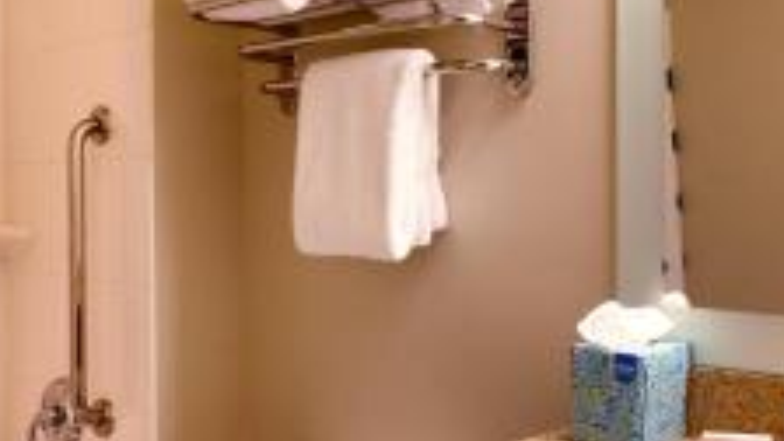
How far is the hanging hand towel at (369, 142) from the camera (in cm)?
143.0
